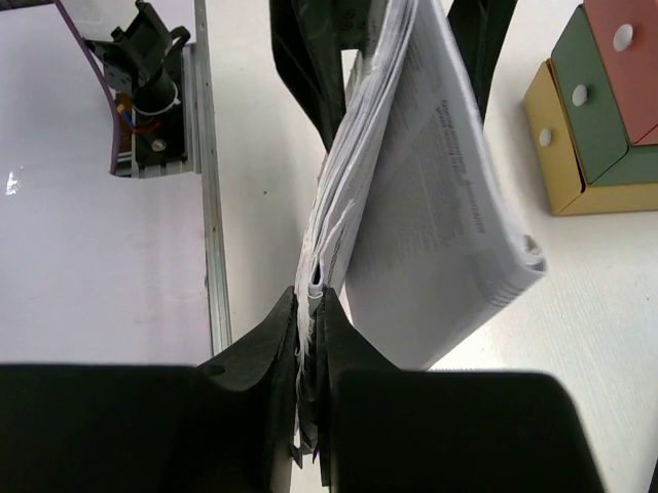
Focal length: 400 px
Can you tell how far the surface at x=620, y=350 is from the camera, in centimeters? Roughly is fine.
44

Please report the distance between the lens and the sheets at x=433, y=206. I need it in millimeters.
151

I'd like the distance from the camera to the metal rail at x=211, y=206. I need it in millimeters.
526

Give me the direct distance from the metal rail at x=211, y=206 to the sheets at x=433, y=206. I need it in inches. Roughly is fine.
17

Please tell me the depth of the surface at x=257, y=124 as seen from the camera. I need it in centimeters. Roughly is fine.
57

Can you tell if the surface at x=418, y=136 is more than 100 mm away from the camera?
yes

